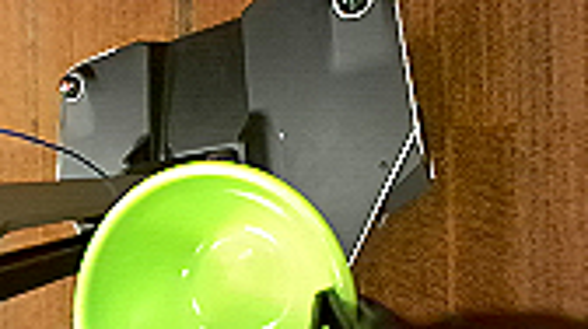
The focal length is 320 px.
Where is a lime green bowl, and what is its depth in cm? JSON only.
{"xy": [211, 253], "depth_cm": 16.7}
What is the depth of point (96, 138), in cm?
58.2
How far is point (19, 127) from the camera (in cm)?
110.2
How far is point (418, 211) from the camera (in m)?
0.667
